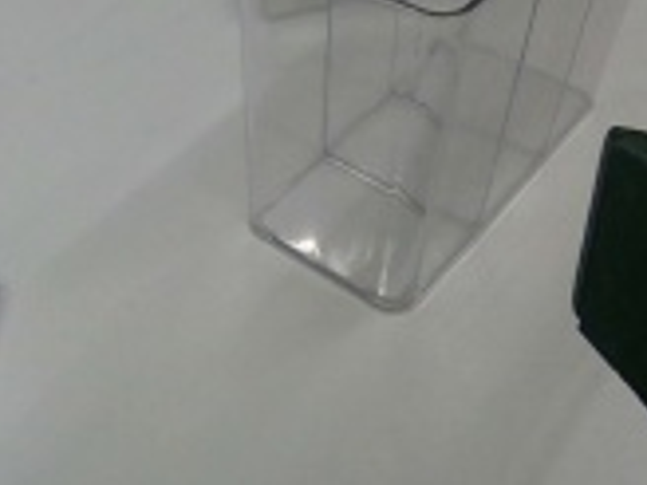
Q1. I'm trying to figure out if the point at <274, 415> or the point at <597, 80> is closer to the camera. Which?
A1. point at <274, 415>

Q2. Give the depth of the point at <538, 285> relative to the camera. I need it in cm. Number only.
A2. 26.4

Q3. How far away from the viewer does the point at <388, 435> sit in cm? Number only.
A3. 22.8

